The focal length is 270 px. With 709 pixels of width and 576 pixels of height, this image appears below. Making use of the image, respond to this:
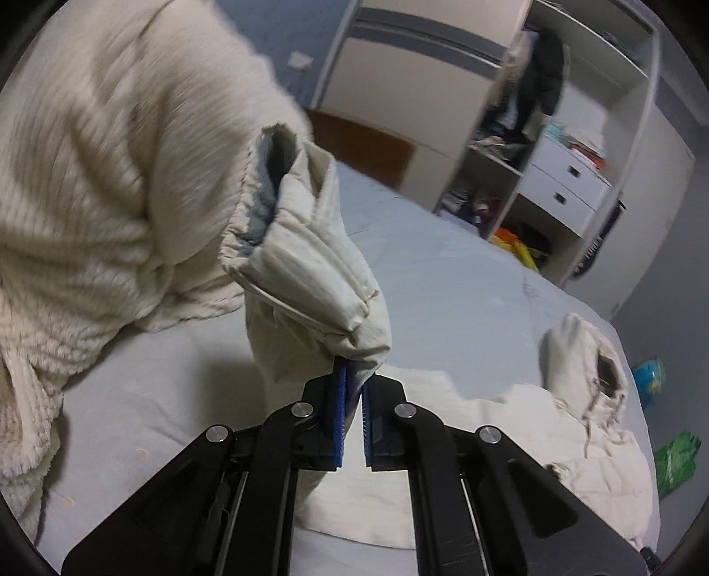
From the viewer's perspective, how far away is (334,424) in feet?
0.235

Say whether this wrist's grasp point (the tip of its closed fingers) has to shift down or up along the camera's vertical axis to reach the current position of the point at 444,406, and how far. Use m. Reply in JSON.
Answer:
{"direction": "down", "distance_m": 0.098}

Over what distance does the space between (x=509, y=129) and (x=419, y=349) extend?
1468 mm

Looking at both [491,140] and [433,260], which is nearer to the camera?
[433,260]

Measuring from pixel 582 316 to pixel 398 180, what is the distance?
0.883 meters

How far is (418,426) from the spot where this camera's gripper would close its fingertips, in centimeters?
6.5

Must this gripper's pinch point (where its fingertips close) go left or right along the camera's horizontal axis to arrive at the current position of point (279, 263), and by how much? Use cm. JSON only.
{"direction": "left", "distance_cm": 2.4}

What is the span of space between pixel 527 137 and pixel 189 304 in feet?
5.503

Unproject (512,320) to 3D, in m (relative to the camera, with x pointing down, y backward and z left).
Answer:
(0.072, -0.585, -0.385)

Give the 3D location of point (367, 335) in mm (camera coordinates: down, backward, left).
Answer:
(16, -96, -4)

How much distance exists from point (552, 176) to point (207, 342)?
65.59 inches

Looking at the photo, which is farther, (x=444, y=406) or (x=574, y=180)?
(x=574, y=180)

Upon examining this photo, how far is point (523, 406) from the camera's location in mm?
342

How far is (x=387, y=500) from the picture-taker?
0.682ft

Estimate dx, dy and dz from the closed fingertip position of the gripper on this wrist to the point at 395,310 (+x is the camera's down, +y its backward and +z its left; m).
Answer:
(0.001, -0.352, -0.073)

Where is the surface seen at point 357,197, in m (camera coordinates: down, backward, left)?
(-0.298, -0.836, -0.009)

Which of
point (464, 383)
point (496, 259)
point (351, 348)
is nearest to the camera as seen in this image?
point (351, 348)

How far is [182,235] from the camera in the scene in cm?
24.6

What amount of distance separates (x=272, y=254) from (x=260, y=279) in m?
0.011

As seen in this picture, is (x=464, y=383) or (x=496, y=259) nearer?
(x=464, y=383)

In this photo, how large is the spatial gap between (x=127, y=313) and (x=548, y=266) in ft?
6.653

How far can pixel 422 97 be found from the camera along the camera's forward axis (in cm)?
115.0

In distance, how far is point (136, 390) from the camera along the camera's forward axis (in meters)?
0.218

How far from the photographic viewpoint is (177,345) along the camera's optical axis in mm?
288

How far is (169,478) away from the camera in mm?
42

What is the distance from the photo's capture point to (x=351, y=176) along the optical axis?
95.6cm

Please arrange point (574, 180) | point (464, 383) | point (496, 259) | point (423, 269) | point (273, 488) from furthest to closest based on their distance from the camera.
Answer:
1. point (574, 180)
2. point (496, 259)
3. point (423, 269)
4. point (464, 383)
5. point (273, 488)
